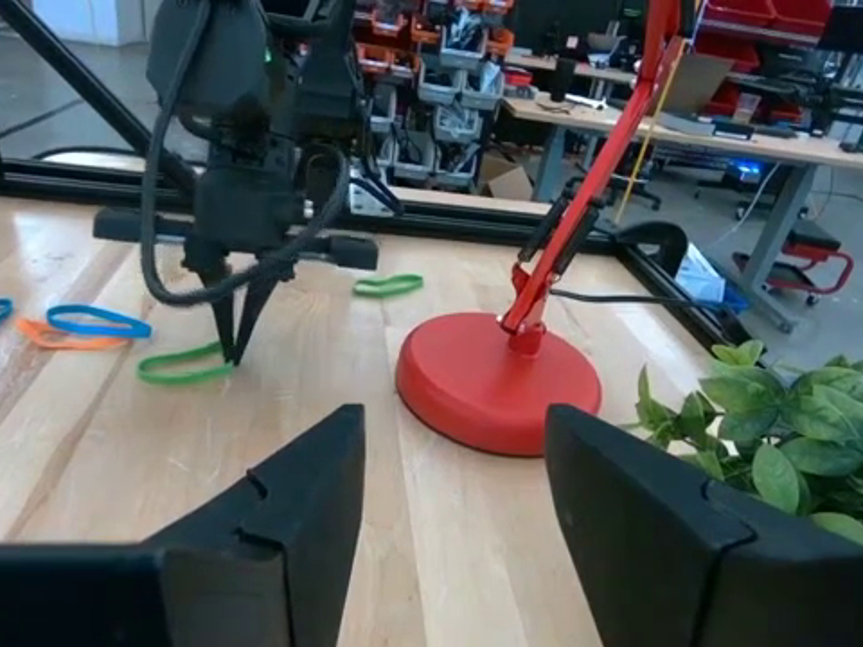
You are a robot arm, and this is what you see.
Q1. What planar move lines the claw up with the plant, no forward motion?
A1. right 0.142 m, down 0.052 m

Q2. How far past the fingertips, in the pointing direction, is the plant?
A2. around 0.078 m

